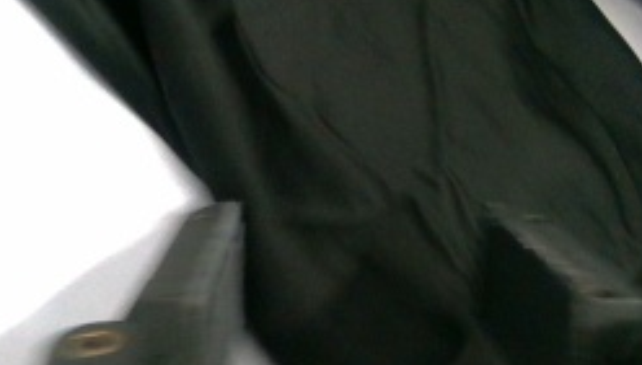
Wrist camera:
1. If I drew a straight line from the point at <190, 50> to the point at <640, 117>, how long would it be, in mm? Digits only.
155
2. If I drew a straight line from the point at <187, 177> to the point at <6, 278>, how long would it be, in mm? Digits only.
38
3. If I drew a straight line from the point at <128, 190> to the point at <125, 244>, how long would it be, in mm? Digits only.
11
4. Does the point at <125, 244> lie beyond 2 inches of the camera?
yes
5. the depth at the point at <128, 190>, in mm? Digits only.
109
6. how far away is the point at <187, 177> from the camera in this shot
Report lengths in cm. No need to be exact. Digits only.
12
